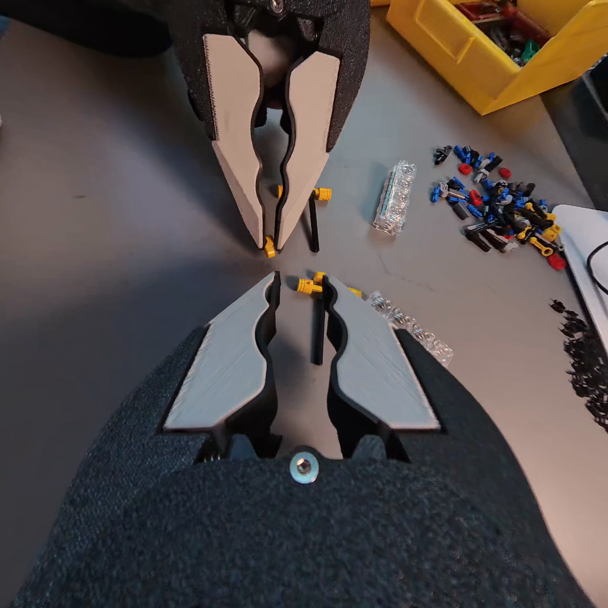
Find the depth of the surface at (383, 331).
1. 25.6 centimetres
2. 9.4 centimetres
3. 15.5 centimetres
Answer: 2.
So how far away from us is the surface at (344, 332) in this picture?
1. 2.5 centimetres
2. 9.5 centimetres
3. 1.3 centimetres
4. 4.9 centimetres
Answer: 2.
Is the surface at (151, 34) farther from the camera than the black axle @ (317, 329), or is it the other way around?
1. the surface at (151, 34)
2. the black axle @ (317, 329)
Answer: 1.
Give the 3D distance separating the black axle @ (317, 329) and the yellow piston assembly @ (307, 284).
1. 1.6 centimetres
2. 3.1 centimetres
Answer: 2.
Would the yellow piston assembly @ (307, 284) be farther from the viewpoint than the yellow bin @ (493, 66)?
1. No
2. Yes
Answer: 1.
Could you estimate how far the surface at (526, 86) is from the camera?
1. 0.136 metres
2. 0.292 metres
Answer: 2.
